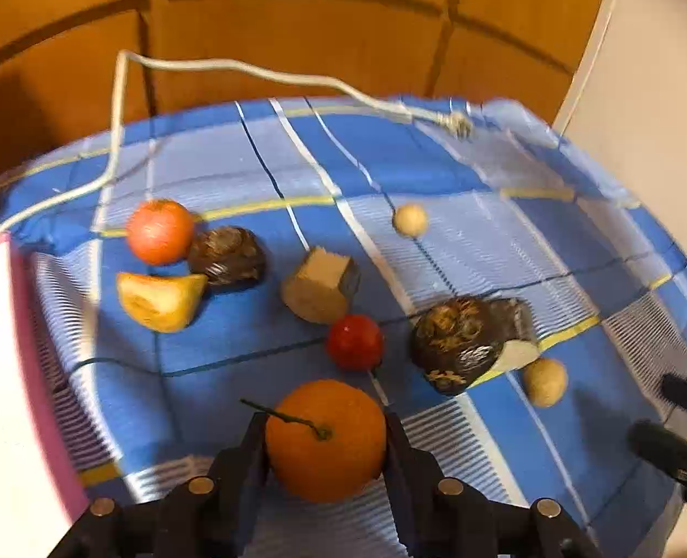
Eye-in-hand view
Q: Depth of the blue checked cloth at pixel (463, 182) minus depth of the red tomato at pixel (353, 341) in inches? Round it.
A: 6 inches.
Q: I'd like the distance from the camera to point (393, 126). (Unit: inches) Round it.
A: 14 inches.
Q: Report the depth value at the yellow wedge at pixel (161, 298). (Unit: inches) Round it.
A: 5 inches.
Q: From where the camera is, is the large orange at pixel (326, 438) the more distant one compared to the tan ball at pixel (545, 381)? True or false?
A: False.
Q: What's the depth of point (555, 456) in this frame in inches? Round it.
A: 5 inches.
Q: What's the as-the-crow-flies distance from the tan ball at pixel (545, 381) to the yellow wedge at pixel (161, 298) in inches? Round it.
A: 8 inches.
